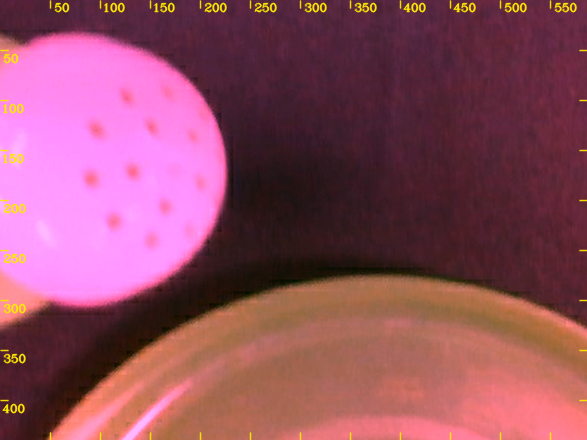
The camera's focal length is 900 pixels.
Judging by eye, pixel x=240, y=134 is 22.0 cm from the camera.
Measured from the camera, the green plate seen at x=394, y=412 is 21.8 cm away.
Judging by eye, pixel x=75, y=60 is 11.9 cm from the camera.
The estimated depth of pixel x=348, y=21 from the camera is 21.6 cm.
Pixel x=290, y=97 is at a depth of 21.8 cm.
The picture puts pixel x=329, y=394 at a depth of 21.8 cm.
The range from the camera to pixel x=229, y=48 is 21.9 cm.
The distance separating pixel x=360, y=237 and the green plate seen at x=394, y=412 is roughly 4.3 cm.
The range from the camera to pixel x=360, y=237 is 21.9 cm.
